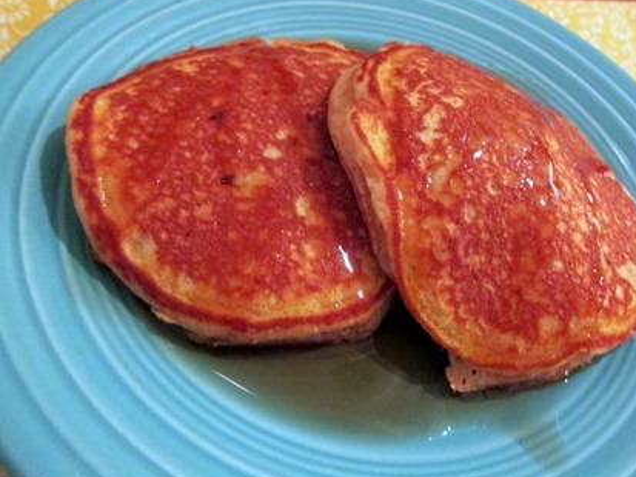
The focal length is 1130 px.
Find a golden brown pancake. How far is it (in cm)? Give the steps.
Pixel: (493, 219)
Edge pixels: (361, 65), (610, 348)
Size in the image = √((610 − 361)² + (348 − 65)²) = 377 px
True size ≈ 12.0 cm
Depth = focal length × true size / size in the image = 1130 × 12.0 / 377 = 36.0 cm
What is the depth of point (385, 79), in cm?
37.6
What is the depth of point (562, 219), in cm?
36.2
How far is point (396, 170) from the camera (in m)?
0.356
